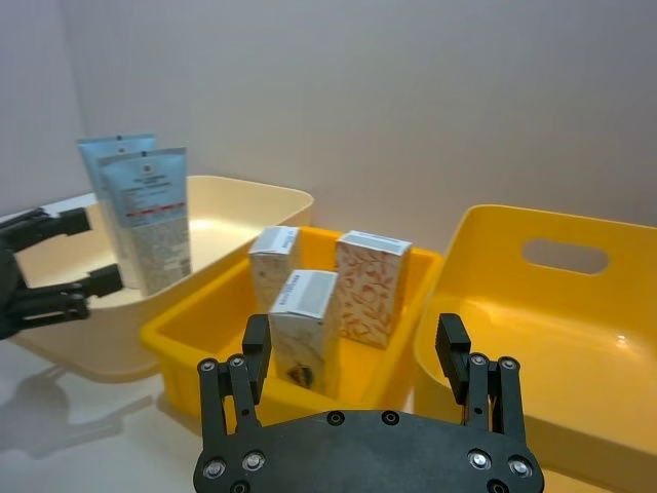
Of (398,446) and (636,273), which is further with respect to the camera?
(636,273)

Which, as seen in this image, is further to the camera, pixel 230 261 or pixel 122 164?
pixel 230 261

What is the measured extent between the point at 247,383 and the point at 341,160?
427 millimetres

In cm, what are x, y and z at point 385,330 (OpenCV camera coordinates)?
(5.0, 7.7, 37.0)

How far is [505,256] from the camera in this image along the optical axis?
43.6 centimetres

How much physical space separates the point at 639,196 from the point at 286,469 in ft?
1.451

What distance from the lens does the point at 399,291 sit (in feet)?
1.199

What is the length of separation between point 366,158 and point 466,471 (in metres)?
0.450

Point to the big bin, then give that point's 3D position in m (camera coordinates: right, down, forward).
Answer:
(575, 339), at (0.251, 0.095, 0.410)

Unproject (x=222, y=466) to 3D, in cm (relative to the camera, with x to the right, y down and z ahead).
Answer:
(-2.9, 6.0, 10.9)

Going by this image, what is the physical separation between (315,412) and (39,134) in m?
0.752

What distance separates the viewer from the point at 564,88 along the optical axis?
39.1 centimetres

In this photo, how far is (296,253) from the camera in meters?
0.369

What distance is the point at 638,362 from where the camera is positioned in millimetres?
380

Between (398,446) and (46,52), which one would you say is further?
(46,52)

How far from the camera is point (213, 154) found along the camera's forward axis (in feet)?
2.097

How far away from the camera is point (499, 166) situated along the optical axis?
1.462 feet

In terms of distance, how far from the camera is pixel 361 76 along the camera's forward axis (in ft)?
1.582
